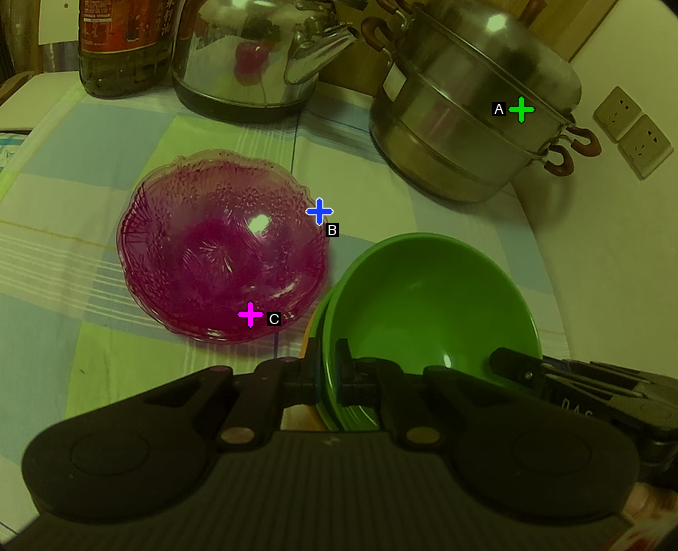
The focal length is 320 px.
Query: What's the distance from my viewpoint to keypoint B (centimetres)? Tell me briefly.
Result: Keypoint B is at a depth of 29.6 cm.
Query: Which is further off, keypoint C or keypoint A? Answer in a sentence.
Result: From the camera's viewpoint, the farther of keypoint C and keypoint A is keypoint A.
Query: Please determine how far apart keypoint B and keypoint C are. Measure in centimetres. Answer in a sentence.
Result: Going straight from keypoint B to keypoint C covers 11.7 cm.
